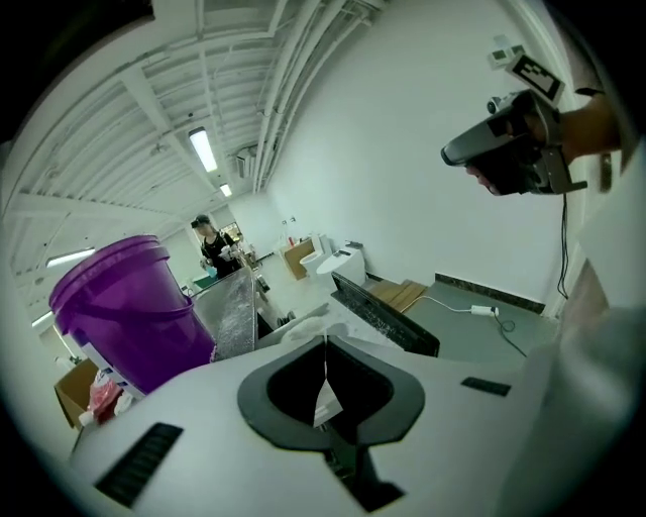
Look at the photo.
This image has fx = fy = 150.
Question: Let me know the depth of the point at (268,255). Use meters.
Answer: 5.21 m.

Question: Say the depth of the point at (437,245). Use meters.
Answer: 1.09 m.

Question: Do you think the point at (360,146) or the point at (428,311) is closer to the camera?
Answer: The point at (428,311).

